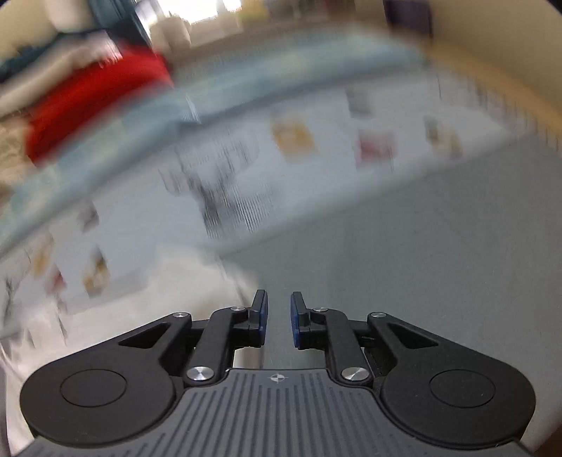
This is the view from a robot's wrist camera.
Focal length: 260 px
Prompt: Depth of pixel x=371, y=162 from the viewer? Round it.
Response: approx. 0.38 m

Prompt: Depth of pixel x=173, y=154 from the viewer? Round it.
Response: approx. 0.55 m

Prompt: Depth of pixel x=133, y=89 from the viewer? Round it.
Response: approx. 0.62 m

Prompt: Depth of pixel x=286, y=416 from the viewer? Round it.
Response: approx. 0.04 m

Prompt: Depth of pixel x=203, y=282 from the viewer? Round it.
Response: approx. 0.29 m

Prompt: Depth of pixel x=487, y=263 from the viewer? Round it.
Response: approx. 0.23 m

